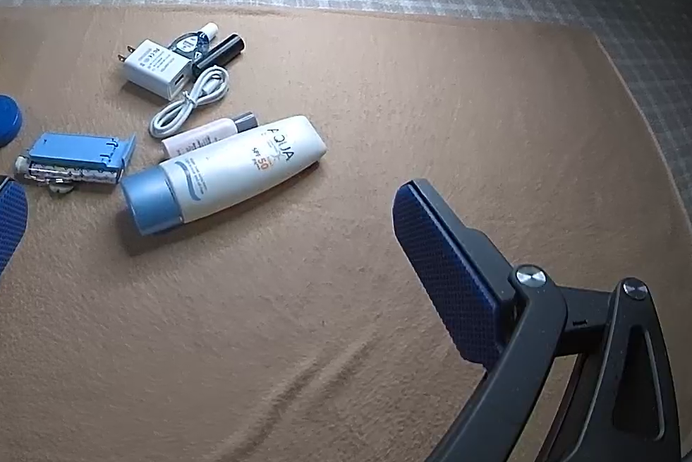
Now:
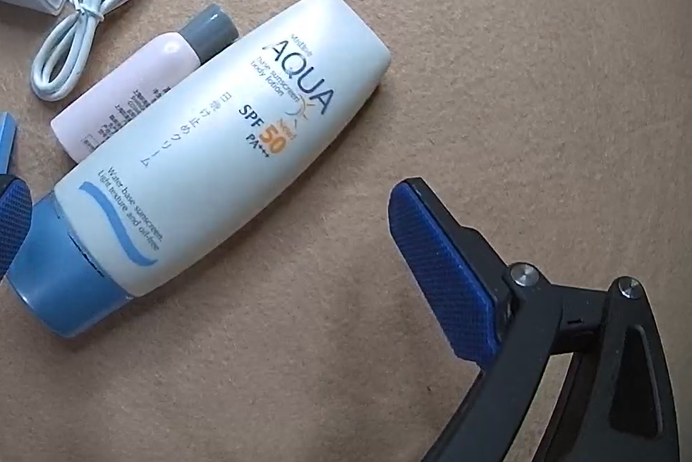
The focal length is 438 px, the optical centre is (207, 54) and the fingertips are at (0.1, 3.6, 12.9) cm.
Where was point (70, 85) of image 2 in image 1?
[173, 129]
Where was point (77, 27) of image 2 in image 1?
[183, 106]
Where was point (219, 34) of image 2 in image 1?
[249, 123]
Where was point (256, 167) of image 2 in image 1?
[254, 173]
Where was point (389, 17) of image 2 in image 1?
[332, 137]
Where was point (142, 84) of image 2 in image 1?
[209, 134]
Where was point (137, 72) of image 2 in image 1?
[209, 129]
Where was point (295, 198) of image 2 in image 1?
[267, 201]
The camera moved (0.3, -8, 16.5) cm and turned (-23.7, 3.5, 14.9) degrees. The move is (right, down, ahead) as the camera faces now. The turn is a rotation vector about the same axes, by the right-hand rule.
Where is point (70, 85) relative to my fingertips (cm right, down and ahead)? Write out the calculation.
Same point in image 1: (173, 129)
Lens distortion: small
Without the rotation = (173, 129) rotated by (23.7, -3.5, -14.9) degrees = (142, -43)
Shift in y = -43 − 85 = -128 px
Pixels from centre = -43 − 54 = -97 px
Depth = (focal length × move down − pixels from centre × move ahead) ÷ shift = (438 × (-8) − (-97) × 16.5) ÷ (-128) = (-3504 − (-1600.5)) ÷ (-128) = -1903.5 ÷ (-128) = 14.9 cm
Right of the camera ≈ -4.8 cm
Down from the camera ≈ 1.1 cm
From the fingertips = (right, down, depth) − fingertips = (-4.8, 1.1, 14.9) − (0.1, 3.6, 12.9) = (-4.9, -2.5, 2.0) cm
Between the fingers? no
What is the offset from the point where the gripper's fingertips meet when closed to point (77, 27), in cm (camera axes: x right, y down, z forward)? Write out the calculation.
Same point in image 1: (183, 106)
Lens distortion: small
Without the rotation = (183, 106) rotated by (23.7, -3.5, -14.9) degrees = (145, -69)
Shift in y = -69 − 27 = -96 px
Pixels from centre = -69 − 54 = -123 px
Depth = (focal length × move down − pixels from centre × move ahead) ÷ shift = (438 × (-8) − (-123) × 16.5) ÷ (-96) = (-3504 − (-2029.5)) ÷ (-96) = -1474.5 ÷ (-96) = 15.4 cm
Right of the camera ≈ -4.7 cm
Down from the camera ≈ -1.0 cm
From the fingertips = (right, down, depth) − fingertips = (-4.7, -1.0, 15.4) − (0.1, 3.6, 12.9) = (-4.8, -4.6, 2.5) cm
Between the fingers? no
